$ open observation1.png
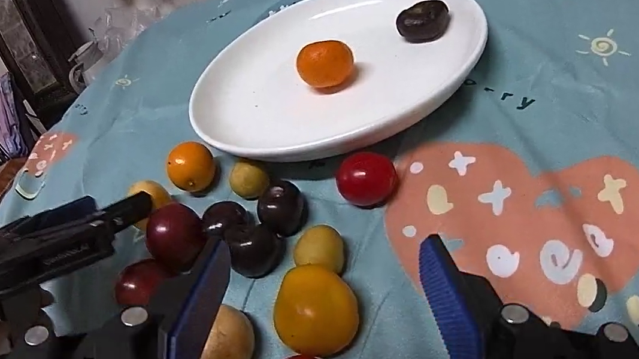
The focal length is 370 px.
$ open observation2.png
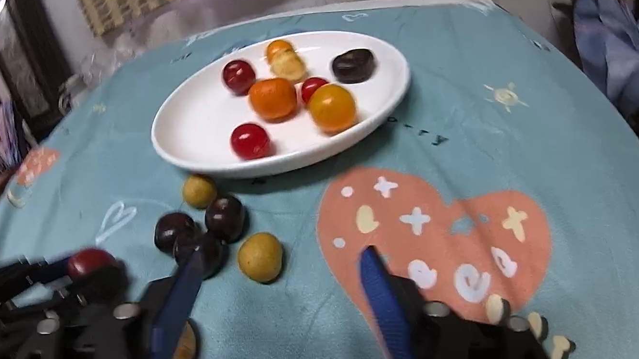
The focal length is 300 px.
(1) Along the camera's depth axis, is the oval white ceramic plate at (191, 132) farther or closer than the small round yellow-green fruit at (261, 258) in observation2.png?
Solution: Farther
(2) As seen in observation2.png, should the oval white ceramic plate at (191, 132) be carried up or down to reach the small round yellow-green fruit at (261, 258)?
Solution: Down
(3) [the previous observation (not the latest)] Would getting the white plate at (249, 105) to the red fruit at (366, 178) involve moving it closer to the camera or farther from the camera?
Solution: Closer
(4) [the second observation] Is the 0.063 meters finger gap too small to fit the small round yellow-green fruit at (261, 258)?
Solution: Nope
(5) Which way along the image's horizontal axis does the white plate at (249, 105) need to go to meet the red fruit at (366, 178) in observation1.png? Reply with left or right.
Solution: Right
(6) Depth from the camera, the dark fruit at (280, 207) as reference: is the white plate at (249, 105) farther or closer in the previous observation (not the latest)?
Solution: Farther
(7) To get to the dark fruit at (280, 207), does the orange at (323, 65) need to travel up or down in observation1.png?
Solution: Down
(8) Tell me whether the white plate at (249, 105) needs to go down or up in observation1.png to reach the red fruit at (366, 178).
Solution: Down
